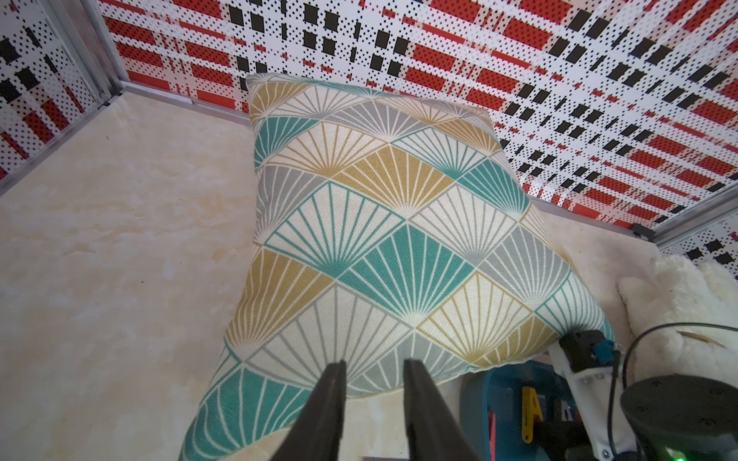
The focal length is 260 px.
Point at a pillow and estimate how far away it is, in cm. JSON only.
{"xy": [379, 220], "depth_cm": 21.4}
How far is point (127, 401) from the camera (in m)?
0.238
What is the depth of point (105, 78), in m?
0.433
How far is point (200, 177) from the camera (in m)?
0.380
